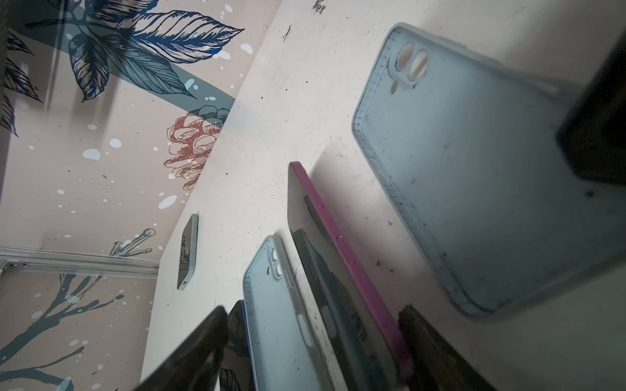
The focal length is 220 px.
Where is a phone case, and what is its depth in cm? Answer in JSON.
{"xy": [514, 227], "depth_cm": 7.9}
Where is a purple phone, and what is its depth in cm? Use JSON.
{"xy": [366, 334], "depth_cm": 9.0}
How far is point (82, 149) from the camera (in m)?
0.53
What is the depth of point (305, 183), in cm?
14.3
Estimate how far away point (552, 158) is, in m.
0.07
